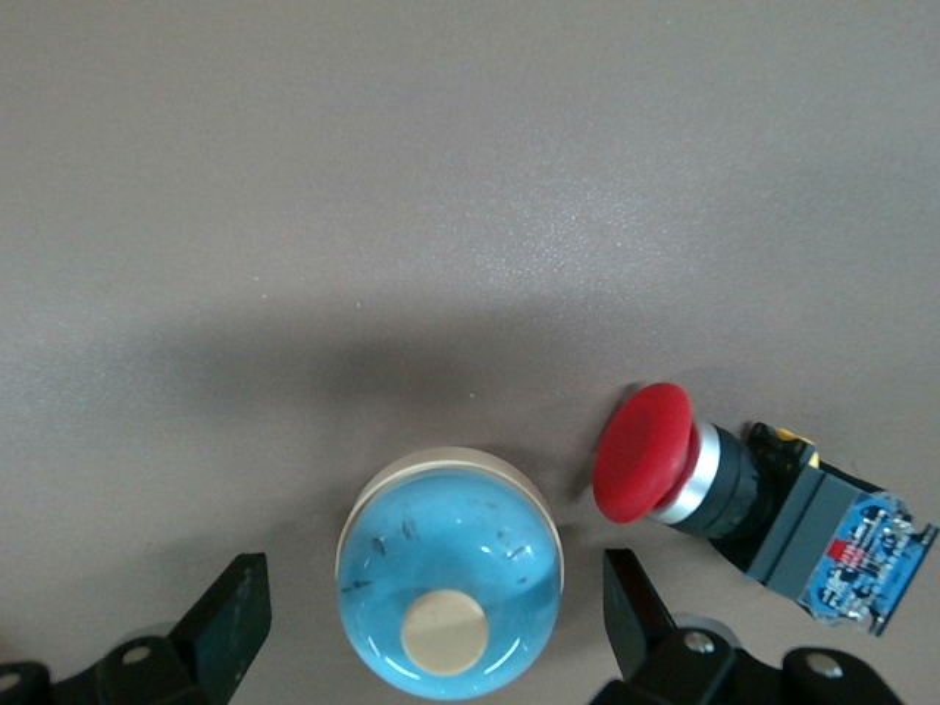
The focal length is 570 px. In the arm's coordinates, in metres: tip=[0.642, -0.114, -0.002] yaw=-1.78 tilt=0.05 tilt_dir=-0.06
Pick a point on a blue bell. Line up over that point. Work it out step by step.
Blue bell: pixel (451, 577)
Going straight down, the gripper lands at: (435, 561)
Error right in the picture ~ 0.006 m
Error up in the picture ~ 0.010 m (as if seen from straight overhead; perspective puts the point's pixel below the landing spot)
Picture right, in the arm's axes = (cos(yaw), sin(yaw)) = (cos(-1.78), sin(-1.78)) = (-0.208, -0.978)
Picture up, in the arm's axes = (-sin(yaw), cos(yaw)) = (0.978, -0.208)
Move = error right * picture right + error up * picture up = 0.006 * (-0.208, -0.978) + 0.010 * (0.978, -0.208) = (0.009, -0.008) m
Target = tip + move = (0.642, -0.114) + (0.009, -0.008) = (0.651, -0.122) m
Length of the move = sqrt(0.009**2 + (-0.008)**2) = 0.012 m
Lined up already (within 0.02 m)? 0.012 < 0.02, so yes
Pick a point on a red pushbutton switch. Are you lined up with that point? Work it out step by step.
Red pushbutton switch: pixel (735, 492)
Going straight down, the gripper lands at: (435, 561)
Error right in the picture ~ 0.074 m
Error up in the picture ~ 0.028 m
Picture right, in the arm's axes = (cos(yaw), sin(yaw)) = (cos(-1.78), sin(-1.78)) = (-0.208, -0.978)
Picture up, in the arm's axes = (-sin(yaw), cos(yaw)) = (0.978, -0.208)
Move = error right * picture right + error up * picture up = 0.074 * (-0.208, -0.978) + 0.028 * (0.978, -0.208) = (0.012, -0.078) m
Target = tip + move = (0.642, -0.114) + (0.012, -0.078) = (0.654, -0.192) m
Length of the move = sqrt(0.012**2 + (-0.078)**2) = 0.079 m
Lined up (within 0.02 m)? 0.079 >= 0.02, so no
